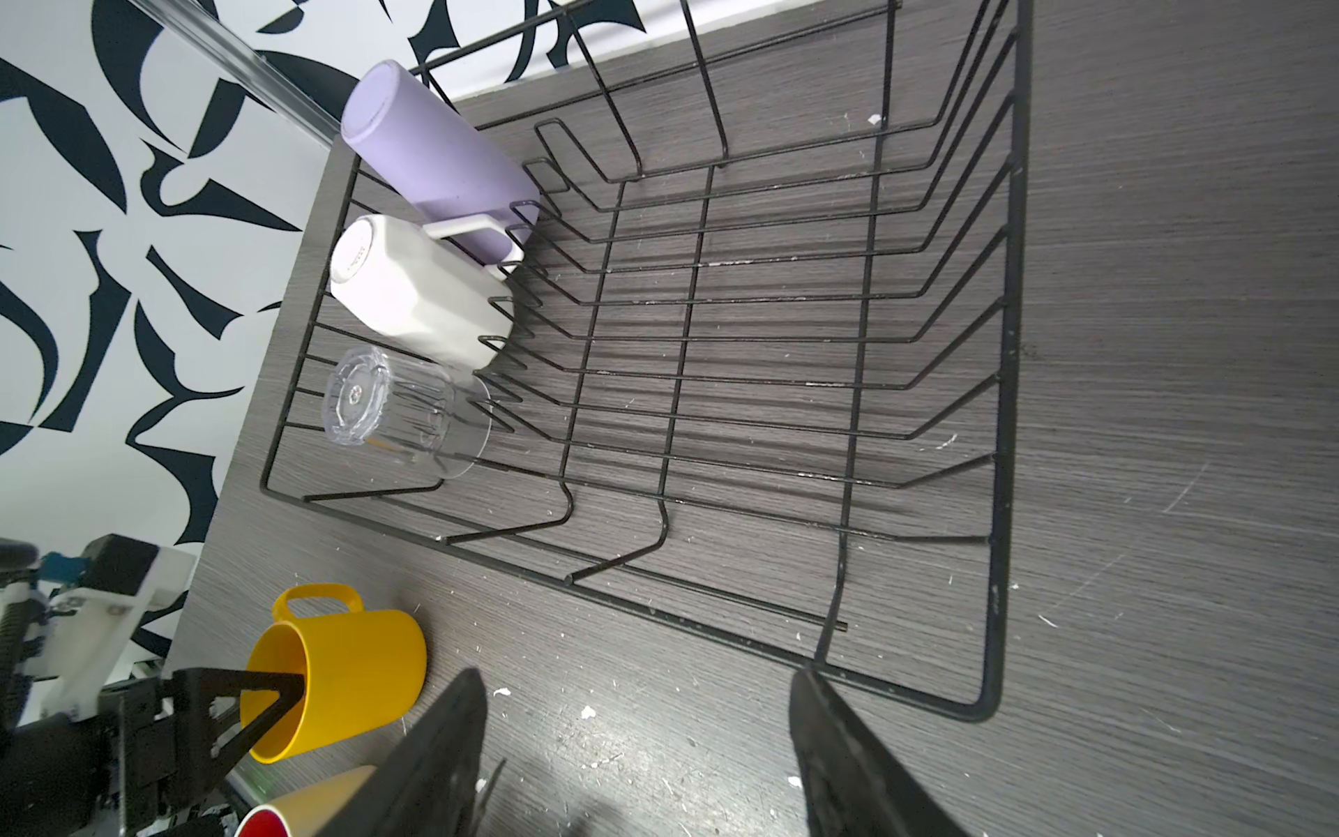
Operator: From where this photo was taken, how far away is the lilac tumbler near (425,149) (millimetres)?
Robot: 314 millimetres
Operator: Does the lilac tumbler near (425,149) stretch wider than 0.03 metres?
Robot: Yes
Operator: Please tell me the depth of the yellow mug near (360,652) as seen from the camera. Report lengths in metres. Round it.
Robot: 0.33 metres
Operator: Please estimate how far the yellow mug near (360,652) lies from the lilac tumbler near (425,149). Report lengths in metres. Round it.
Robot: 0.33 metres
